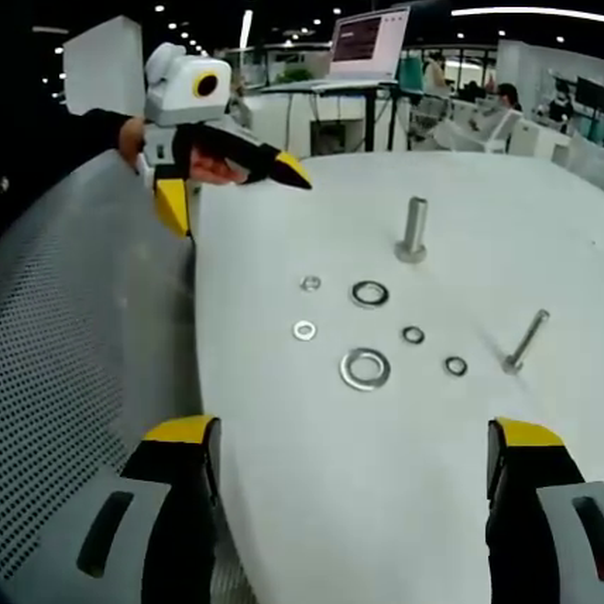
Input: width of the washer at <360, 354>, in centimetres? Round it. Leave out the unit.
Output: 4
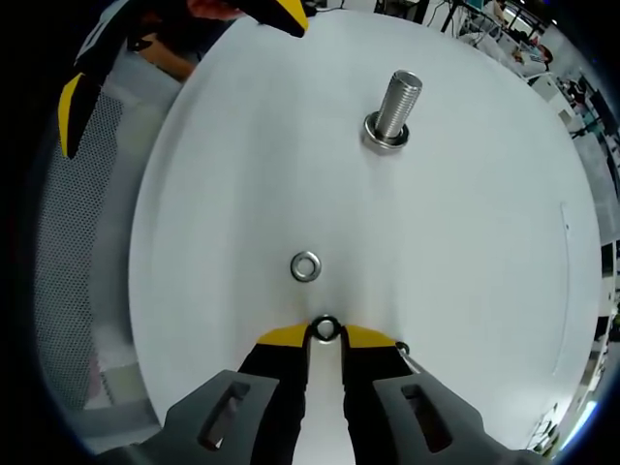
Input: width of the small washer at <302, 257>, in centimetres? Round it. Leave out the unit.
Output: 2
